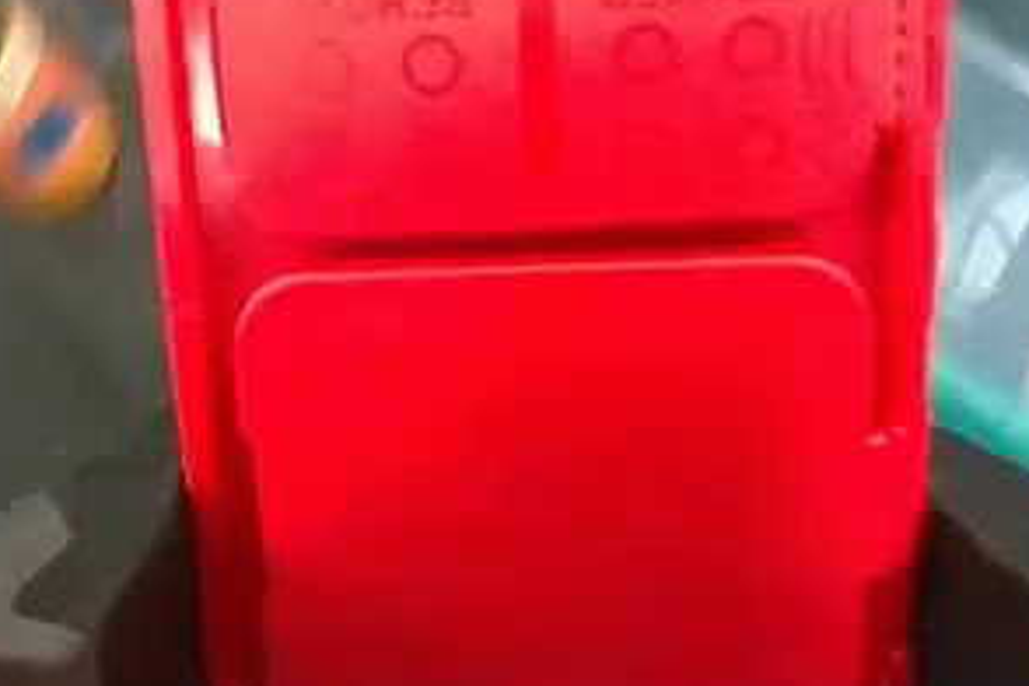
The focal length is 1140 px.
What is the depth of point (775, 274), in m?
0.066
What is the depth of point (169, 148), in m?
0.070
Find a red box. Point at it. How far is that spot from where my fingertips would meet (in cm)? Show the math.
Where the fingertips would meet: pixel (517, 397), depth ≈ 11.0 cm
Red box: pixel (544, 260), depth ≈ 6.8 cm
Ahead = object depth - fingertip depth = 6.8 - 11.0 = -4.2 cm
Right of the fingertips ≈ -0.2 cm
Down from the fingertips ≈ -1.5 cm
Total distance = √(ahead² + right² + down²) = √((-4.2)² + (-0.2)² + (-1.5)²) = 4.5 cm
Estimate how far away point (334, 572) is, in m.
0.071
